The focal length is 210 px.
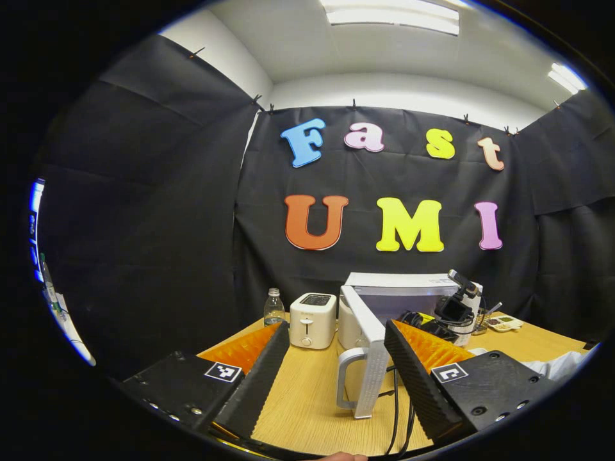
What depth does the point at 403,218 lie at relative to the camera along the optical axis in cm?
87.5

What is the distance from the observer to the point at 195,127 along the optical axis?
713 mm

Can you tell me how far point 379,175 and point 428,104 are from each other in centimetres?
79.1

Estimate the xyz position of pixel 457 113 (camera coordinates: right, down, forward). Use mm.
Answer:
(959, -930, 887)

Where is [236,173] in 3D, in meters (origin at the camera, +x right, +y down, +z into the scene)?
(-0.366, -0.317, 0.950)

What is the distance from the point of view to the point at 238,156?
0.954 meters

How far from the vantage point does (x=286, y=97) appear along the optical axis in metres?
1.293

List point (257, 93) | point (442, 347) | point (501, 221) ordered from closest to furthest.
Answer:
point (442, 347), point (501, 221), point (257, 93)

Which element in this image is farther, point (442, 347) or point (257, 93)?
point (257, 93)

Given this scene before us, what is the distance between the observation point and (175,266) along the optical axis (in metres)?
0.674

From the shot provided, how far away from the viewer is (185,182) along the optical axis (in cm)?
71.8

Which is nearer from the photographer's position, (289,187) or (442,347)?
(442,347)

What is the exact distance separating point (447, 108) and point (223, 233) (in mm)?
1623

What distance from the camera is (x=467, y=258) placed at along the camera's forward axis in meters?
0.736

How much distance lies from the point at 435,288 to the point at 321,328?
1.090 ft

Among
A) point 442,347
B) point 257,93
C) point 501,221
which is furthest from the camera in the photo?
point 257,93

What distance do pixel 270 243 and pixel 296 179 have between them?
382 millimetres

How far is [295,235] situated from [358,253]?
0.303 m

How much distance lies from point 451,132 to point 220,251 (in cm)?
145.6

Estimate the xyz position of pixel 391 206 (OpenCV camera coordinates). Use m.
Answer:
(0.389, -0.131, 0.895)

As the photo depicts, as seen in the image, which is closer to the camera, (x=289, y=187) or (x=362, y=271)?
(x=362, y=271)

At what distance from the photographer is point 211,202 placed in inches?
32.84

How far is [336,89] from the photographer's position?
1.218 metres
